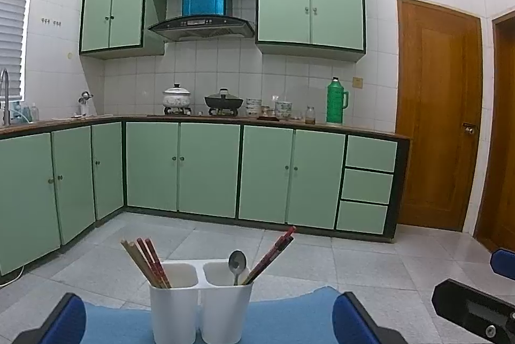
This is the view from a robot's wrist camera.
1. Can the hand, opened 30 centimeters, get around the white two-compartment holder? True or false?
true
2. The white two-compartment holder — depth? Give it in centimeters. No need to be exact.
46
3. I want to know how far the spoon is from the camera. Give it in centimeters. No need to be exact.
50
